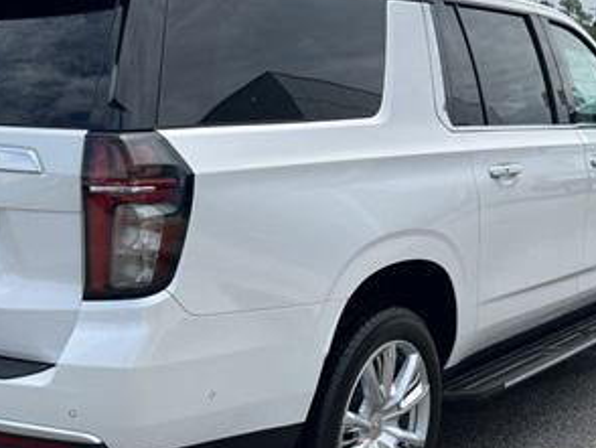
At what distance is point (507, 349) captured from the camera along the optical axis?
441 cm

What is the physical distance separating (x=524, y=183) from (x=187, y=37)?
1.89m

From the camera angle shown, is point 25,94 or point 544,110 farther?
point 544,110

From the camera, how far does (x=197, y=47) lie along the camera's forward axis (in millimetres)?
2765

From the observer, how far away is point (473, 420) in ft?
15.8

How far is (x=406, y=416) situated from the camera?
3.58 m

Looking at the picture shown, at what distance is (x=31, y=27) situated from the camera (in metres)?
2.76

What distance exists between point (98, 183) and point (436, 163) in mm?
1486

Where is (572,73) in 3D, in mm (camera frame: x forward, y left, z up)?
(4980, -1314, 724)

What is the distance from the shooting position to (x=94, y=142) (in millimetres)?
2498

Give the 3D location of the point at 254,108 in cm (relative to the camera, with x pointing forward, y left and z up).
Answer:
(288, 13, 34)

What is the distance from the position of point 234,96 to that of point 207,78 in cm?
11

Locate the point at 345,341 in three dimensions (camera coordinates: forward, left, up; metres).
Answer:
(3.22, -0.15, -0.38)

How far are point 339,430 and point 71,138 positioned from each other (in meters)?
1.29

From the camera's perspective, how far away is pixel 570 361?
5834mm

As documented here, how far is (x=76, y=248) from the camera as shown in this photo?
2516 mm

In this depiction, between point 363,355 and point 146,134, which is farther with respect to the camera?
point 363,355

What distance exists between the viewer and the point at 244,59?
9.55 ft

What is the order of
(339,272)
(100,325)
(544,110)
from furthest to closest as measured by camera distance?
(544,110) > (339,272) > (100,325)

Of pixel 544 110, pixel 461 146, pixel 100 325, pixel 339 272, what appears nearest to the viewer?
pixel 100 325

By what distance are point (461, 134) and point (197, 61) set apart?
136 cm

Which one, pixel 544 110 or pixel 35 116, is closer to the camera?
pixel 35 116

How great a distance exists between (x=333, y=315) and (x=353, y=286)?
0.14m
